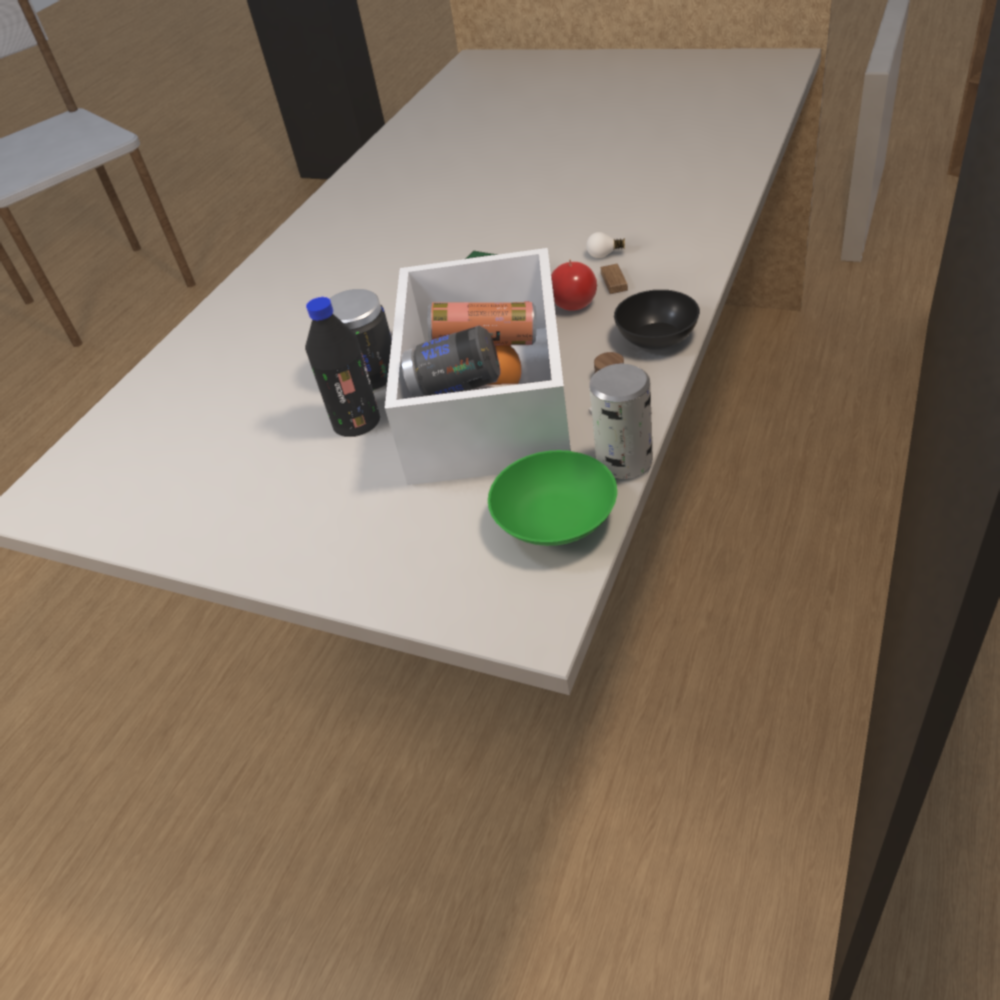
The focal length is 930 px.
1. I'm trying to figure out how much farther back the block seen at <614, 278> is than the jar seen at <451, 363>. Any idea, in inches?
12.0
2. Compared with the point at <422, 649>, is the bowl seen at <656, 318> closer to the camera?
No.
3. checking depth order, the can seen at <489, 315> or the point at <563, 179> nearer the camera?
can seen at <489, 315>
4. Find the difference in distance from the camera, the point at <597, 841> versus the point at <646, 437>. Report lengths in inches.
15.0
